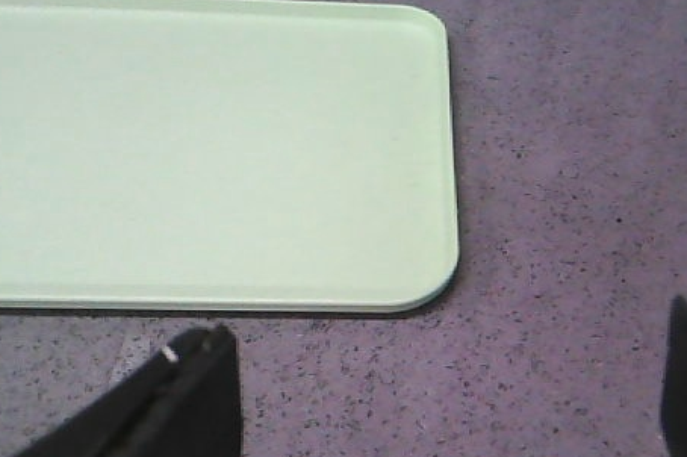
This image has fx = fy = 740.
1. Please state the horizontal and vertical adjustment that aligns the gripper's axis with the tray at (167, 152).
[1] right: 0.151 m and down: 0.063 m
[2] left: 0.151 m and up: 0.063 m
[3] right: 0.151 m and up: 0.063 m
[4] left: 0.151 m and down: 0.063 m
4
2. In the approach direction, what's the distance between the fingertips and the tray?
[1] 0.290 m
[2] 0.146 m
1
